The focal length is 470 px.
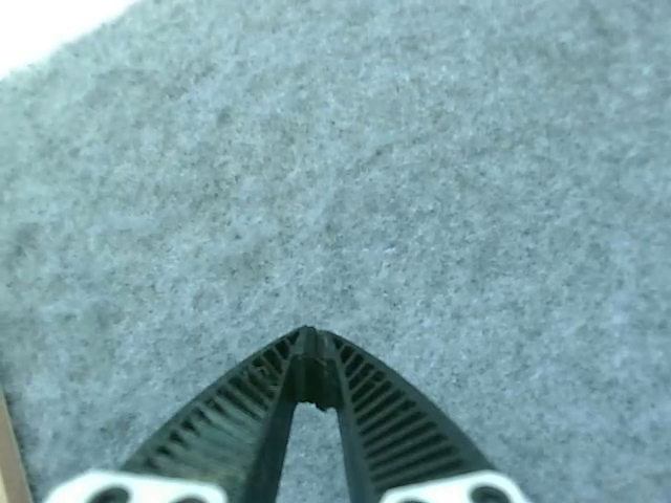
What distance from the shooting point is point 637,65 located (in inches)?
5.70

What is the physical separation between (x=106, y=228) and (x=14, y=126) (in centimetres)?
5.7

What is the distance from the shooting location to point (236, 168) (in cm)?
15.6

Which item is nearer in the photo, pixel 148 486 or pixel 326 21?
pixel 148 486

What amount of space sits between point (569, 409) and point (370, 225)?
75 mm

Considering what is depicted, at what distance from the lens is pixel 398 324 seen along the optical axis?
13.9cm

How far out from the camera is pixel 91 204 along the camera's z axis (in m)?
0.161

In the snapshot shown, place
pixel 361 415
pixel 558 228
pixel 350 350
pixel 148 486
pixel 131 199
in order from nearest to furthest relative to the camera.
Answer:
1. pixel 148 486
2. pixel 361 415
3. pixel 350 350
4. pixel 558 228
5. pixel 131 199

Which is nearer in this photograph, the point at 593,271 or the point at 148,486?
the point at 148,486

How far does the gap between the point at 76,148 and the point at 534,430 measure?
17.3cm

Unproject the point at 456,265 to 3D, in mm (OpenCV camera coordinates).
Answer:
(32, 4, 140)

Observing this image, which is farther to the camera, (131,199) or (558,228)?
(131,199)

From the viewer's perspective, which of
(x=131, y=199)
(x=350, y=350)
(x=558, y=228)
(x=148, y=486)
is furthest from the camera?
(x=131, y=199)

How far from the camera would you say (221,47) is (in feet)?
0.549

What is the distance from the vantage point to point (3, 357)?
0.153 meters

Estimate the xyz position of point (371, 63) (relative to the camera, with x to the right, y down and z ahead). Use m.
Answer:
(0.008, -0.063, 0.157)

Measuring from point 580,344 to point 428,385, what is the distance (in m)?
0.043

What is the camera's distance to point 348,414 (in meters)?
0.095

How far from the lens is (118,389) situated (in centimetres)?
14.6

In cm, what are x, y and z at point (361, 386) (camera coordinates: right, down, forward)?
(0.3, 2.9, 10.3)

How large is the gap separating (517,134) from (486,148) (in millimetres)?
10

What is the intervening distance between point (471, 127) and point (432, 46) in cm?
3.1

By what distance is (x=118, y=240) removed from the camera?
15.7 cm
